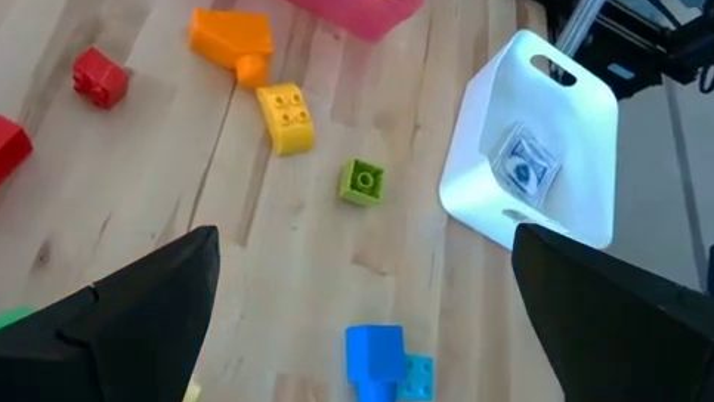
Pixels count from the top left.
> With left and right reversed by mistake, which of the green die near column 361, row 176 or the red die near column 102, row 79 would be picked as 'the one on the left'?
the green die
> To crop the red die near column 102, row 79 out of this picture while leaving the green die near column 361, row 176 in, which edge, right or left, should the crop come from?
left
